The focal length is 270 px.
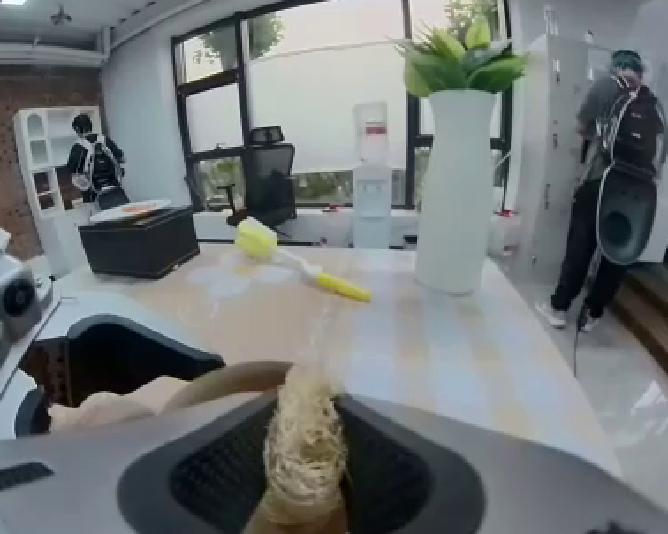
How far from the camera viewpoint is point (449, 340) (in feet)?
0.864

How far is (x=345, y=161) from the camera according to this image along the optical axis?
8.594 feet

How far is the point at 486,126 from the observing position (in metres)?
0.257

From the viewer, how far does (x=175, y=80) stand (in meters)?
2.470

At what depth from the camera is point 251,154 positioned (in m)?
2.337

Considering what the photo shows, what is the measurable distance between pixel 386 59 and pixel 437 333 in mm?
2766

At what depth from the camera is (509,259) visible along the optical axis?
2148mm

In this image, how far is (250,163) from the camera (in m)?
2.346

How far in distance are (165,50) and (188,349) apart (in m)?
3.782

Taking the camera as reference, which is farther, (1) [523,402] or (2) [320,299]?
(2) [320,299]

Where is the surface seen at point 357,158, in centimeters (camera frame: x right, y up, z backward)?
(20.9, 91.1, -213.7)

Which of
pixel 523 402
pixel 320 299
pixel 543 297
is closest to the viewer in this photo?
pixel 523 402

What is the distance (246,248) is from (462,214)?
356mm

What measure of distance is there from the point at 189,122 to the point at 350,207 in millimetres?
2253

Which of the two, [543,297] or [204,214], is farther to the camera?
[204,214]

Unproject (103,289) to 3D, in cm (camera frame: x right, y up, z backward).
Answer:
(-39.6, -4.0, -36.4)

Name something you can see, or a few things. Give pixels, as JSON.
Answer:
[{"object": "scrubber", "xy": [306, 458]}]

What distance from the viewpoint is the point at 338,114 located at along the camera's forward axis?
7.981ft
